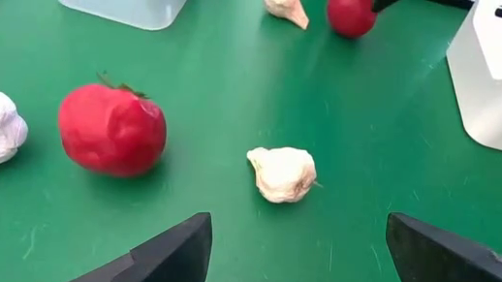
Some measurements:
Input: in the frame, does the small white garlic bulb at column 292, row 14 sit left or right of the glossy round red fruit at column 110, row 121?
(1) right
(2) left
Output: 1
Input: Up or down: where is the small white garlic bulb at column 292, row 14 in the image relative to the white garlic-like bulb at column 283, row 165?
(1) down
(2) up
Output: 2
Input: The white garlic-like bulb at column 283, row 165 is the destination. Which way should the glossy round red fruit at column 110, row 121 be pushed: left or right?
(1) right
(2) left
Output: 1
Input: The small white garlic bulb at column 292, row 14 doesn't move, so does the glossy round red fruit at column 110, row 121 have to travel farther from the camera or closer to the camera to get to it?
(1) closer
(2) farther
Output: 2
Input: Compared to the glossy round red fruit at column 110, row 121, which way vertically is the white garlic-like bulb at column 283, row 165 in the image, down or up?
(1) down
(2) up
Output: 1
Input: In this wrist-camera image, is the small white garlic bulb at column 292, row 14 closer to the camera than the white garlic-like bulb at column 283, row 165 or farther from it?
(1) farther
(2) closer
Output: 1
